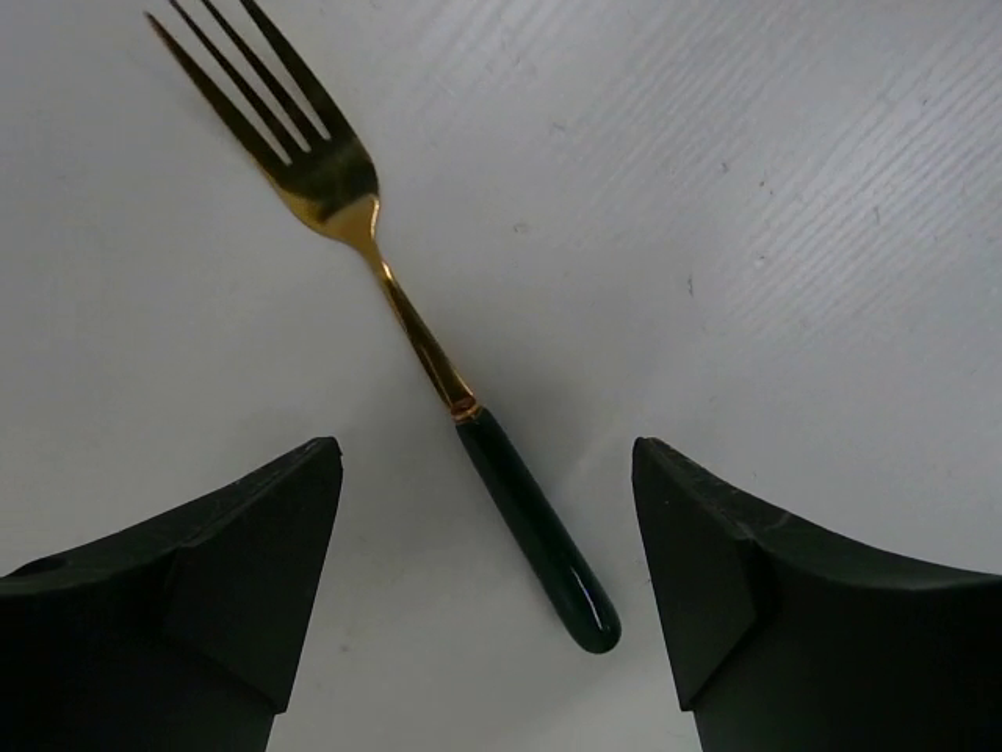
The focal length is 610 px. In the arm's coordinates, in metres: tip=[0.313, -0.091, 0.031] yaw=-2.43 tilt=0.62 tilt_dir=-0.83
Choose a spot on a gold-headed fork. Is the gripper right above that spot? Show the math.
Gold-headed fork: pixel (410, 328)
Going straight down, the gripper lands at: (484, 433)
Offset right in the picture ~ -0.018 m
Offset up in the picture ~ 0.028 m
Picture right, in the arm's axes = (cos(yaw), sin(yaw)) = (cos(-2.43), sin(-2.43)) = (-0.757, -0.653)
Picture up, in the arm's axes = (-sin(yaw), cos(yaw)) = (0.653, -0.757)
Move = offset right * picture right + offset up * picture up = -0.018 * (-0.757, -0.653) + 0.028 * (0.653, -0.757) = (0.032, -0.009) m
New position = tip + move = (0.313, -0.091) + (0.032, -0.009) = (0.345, -0.100) m
Distance to move = sqrt(0.032**2 + (-0.009)**2) = 0.033 m
Lined up (within 0.02 m)? 0.033 >= 0.02, so no
